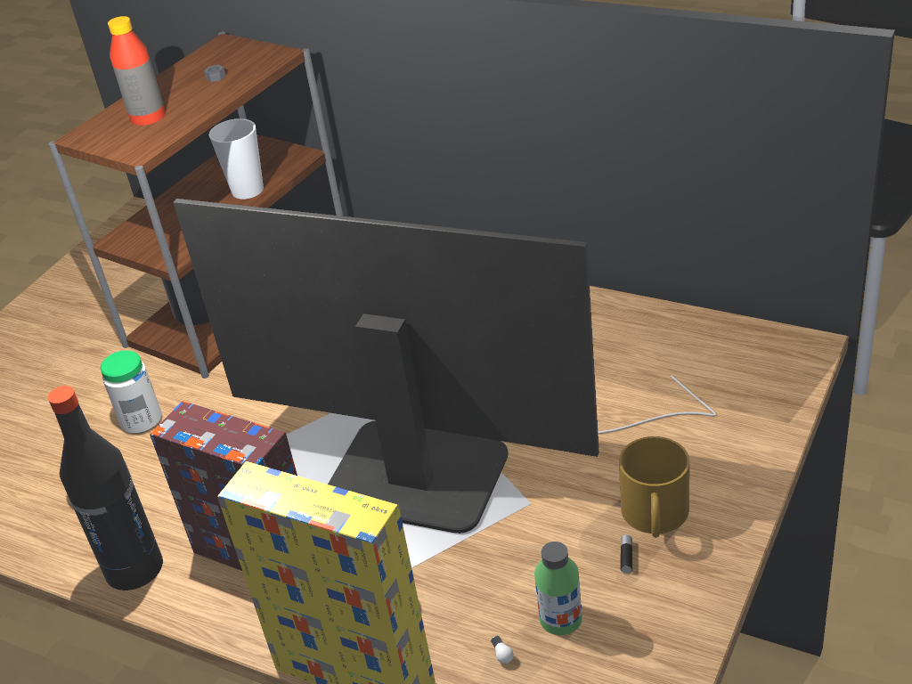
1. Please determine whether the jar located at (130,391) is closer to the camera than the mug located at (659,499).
No.
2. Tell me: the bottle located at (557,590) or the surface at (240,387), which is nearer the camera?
The bottle located at (557,590).
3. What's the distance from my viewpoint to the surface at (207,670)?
2.41 m.
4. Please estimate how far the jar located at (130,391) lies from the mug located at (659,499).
0.76 m.
